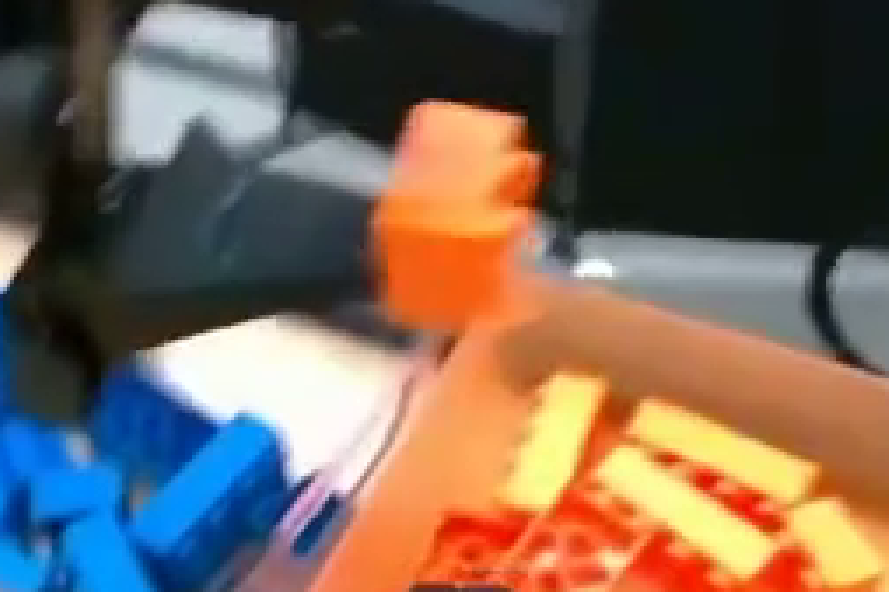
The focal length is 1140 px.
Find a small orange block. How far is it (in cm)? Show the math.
Pixel: (838, 562)
Opposite edges: (798, 566), (881, 560)
Size in pixels = √((881 - 798)² + (566 - 560)²) = 83 px
Real size ≈ 2.7 cm
Distance from the camera = focal length × real size / size in pixels = 1140 × 2.7 / 83 = 37.1 cm
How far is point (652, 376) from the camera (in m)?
0.41
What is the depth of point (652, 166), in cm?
153.8
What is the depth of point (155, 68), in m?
2.08
